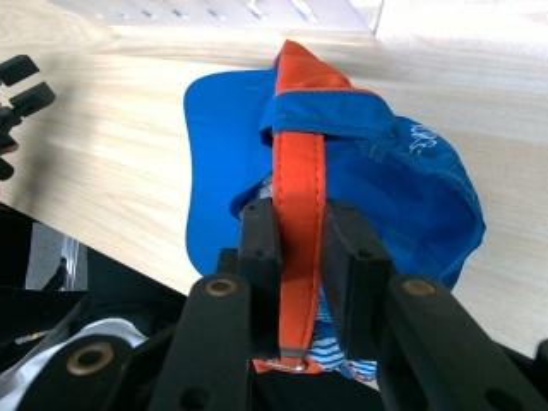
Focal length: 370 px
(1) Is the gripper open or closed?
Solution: The gripper is nearly closed, with its jaws on either side of an orange strap.
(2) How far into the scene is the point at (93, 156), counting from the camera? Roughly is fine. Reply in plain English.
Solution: Approximately 417 millimeters.
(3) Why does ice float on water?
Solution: Ice floats because it is less dense than liquid water.
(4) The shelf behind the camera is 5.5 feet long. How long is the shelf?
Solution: 5.5 feet
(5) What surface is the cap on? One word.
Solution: Table
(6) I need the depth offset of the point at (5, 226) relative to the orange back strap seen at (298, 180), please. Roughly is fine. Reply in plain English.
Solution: 1163 millimeters more distance.
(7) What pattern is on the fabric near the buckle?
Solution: It has blue and white stripes.
